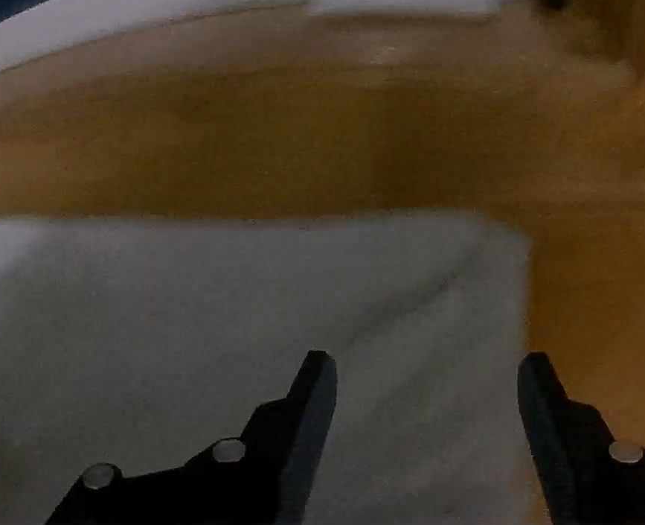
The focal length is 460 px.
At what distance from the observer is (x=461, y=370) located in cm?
19.8

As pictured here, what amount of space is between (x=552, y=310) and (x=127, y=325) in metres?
0.232

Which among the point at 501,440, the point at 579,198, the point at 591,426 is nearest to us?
the point at 591,426

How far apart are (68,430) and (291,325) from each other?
14.4cm

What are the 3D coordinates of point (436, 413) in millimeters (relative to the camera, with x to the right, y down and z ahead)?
(48, 67, 189)

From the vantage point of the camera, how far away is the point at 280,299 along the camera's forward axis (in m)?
0.238

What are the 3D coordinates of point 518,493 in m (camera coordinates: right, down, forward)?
(0.077, 0.098, 0.161)

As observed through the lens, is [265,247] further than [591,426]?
Yes

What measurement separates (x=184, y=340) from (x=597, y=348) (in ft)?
0.690

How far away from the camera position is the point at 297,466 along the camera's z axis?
0.085 meters

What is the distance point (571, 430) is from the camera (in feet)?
0.254

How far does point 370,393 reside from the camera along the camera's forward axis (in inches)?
7.86

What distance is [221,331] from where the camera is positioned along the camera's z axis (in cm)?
23.3

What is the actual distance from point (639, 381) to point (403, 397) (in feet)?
0.376

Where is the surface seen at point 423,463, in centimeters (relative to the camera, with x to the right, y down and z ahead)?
(3.9, 8.6, 17.8)

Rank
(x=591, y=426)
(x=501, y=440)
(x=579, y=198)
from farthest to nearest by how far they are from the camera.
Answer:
(x=579, y=198) → (x=501, y=440) → (x=591, y=426)

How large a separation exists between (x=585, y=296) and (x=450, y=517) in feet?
0.429

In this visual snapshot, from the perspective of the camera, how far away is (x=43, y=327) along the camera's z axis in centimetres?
25.9

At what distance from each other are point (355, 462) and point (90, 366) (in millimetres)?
159

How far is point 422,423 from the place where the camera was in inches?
7.40

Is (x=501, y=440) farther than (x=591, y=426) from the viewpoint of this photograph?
Yes

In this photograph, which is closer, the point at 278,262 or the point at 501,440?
the point at 501,440

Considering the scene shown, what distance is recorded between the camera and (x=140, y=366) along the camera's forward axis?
0.230 metres
